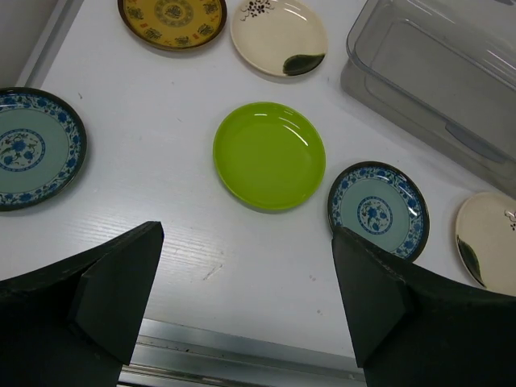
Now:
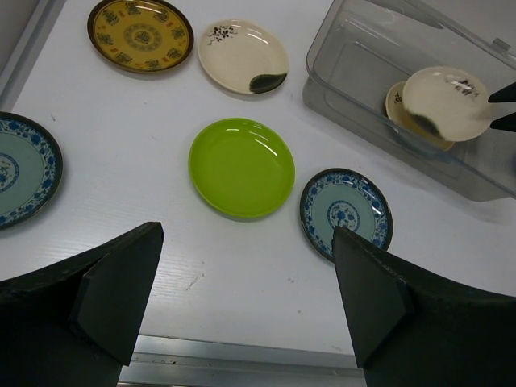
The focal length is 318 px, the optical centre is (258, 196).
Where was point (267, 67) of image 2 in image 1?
[303, 47]
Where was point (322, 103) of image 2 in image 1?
[361, 89]
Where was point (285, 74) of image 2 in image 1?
[322, 55]
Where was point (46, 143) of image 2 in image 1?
[72, 122]
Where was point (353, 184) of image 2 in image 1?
[389, 179]
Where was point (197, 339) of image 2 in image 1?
[211, 330]
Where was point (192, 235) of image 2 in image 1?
[212, 223]
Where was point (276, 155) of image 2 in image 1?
[307, 144]
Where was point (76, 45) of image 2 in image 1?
[106, 19]
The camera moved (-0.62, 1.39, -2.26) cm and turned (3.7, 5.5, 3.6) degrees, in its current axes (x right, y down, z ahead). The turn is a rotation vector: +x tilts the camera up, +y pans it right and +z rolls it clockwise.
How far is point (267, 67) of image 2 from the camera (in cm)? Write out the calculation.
Match in image 1: (303, 47)
Lens distortion: small
With the camera's turn undone = (303, 47) rotated by (-3.7, -5.5, -3.6) degrees = (263, 71)
Disparity in x = 263 - 267 = -4 px, too small to triangulate
Depth by eye ≈ 52.4 cm
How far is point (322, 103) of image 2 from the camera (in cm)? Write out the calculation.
Match in image 1: (361, 89)
Lens distortion: small
With the camera's turn undone = (361, 89) rotated by (-3.7, -5.5, -3.6) degrees = (321, 109)
Disparity in y = 109 - 103 = 6 px, too small to triangulate
Depth by eye ≈ 49.6 cm
